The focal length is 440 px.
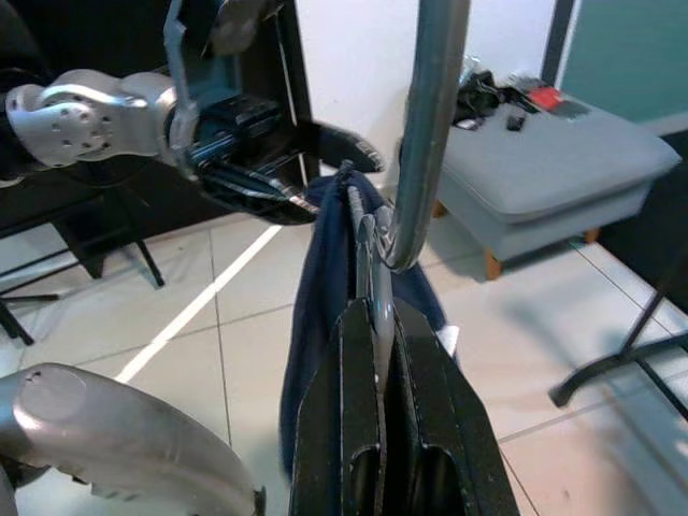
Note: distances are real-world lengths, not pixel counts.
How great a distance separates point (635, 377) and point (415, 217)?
3.763ft

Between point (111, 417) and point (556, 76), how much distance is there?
143.4cm

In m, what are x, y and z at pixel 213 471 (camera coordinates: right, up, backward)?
(-0.144, -0.242, -0.474)

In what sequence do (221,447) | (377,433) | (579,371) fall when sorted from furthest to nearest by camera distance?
(579,371) → (221,447) → (377,433)

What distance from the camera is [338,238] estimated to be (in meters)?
0.141

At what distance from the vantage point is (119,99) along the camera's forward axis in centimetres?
28.0

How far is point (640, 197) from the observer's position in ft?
3.418

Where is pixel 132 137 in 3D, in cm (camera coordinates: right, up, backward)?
(-14.2, 7.5, -29.2)

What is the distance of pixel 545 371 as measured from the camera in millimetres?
1008

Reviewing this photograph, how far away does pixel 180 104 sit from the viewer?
9.53 inches

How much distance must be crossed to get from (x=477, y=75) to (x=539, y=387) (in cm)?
81.4

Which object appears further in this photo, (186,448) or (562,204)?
(562,204)

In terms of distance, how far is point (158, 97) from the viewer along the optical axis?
10.57 inches

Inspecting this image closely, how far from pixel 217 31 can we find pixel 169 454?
1.254 ft

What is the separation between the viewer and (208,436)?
485 mm

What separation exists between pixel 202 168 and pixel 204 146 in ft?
0.040

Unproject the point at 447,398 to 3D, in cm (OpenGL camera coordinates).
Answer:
(1.7, -2.4, -7.1)

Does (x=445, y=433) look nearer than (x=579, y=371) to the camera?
Yes

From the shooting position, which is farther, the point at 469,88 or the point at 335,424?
the point at 469,88

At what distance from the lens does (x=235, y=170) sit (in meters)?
0.234

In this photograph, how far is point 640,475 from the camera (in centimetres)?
84.3

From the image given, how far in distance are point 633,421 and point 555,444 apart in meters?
0.177

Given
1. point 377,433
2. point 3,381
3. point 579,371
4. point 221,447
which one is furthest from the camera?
point 579,371
